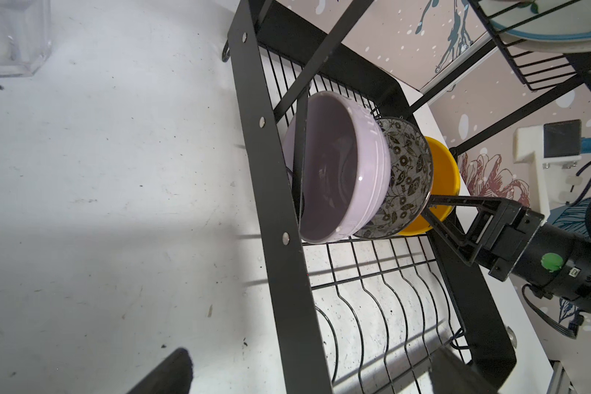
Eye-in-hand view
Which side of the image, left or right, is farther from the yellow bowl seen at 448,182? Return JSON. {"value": "left"}
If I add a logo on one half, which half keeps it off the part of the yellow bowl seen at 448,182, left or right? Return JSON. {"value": "left"}
